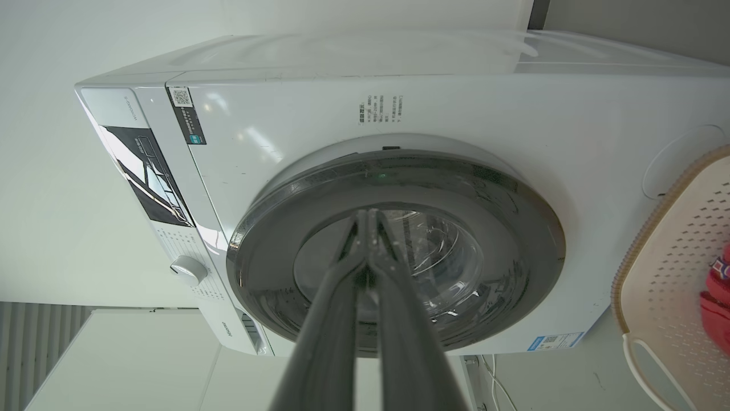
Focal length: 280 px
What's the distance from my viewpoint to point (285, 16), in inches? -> It's about 32.2 in away.
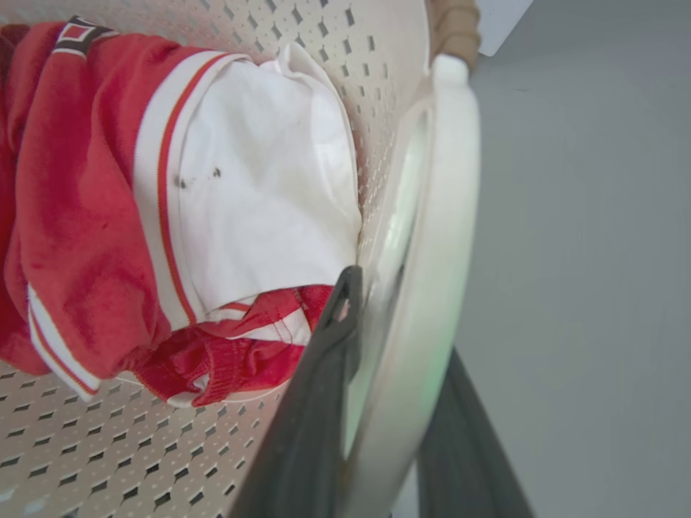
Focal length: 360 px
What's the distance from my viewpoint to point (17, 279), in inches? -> It's about 7.0 in away.
